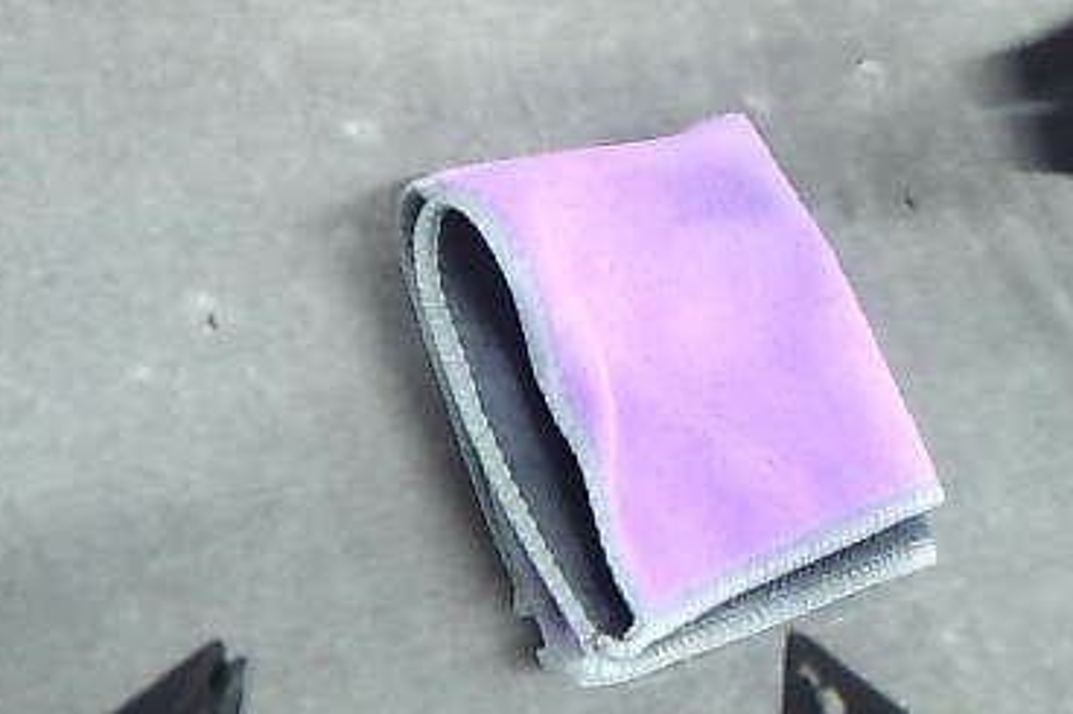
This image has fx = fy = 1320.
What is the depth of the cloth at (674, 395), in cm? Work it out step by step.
Actual span ~ 13.2 cm
Edges: (588, 150), (757, 631)
Apparent span = sqrt((757 - 588)**2 + (631 - 150)**2) = 510 px
Distance = focal length * actual span / apparent span = 1320 * 13.2 / 510 = 34.2 cm
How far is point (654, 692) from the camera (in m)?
0.32
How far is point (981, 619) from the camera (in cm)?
35.6
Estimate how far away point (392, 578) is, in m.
0.31
